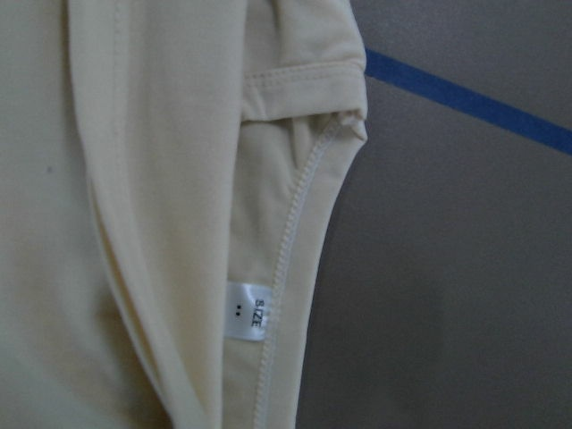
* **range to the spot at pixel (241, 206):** 15.3 centimeters.
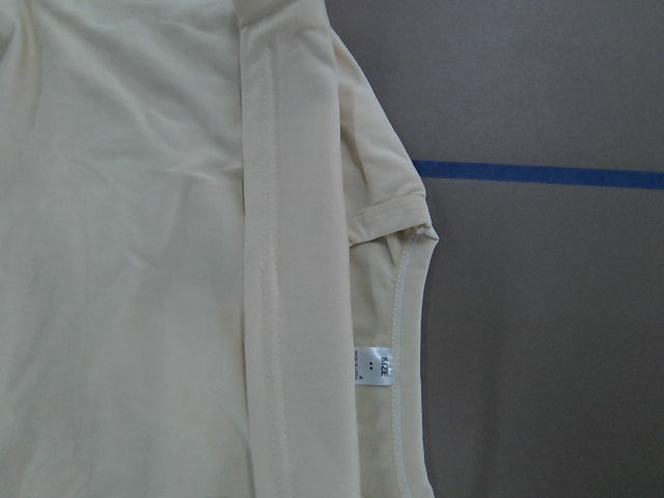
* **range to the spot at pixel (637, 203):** 26.7 centimeters.
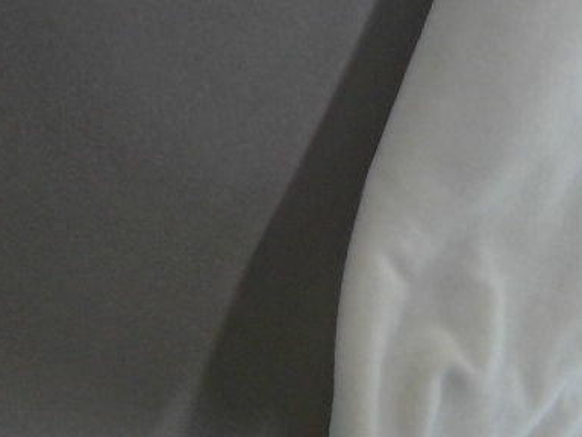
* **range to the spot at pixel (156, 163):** 14.4 centimeters.
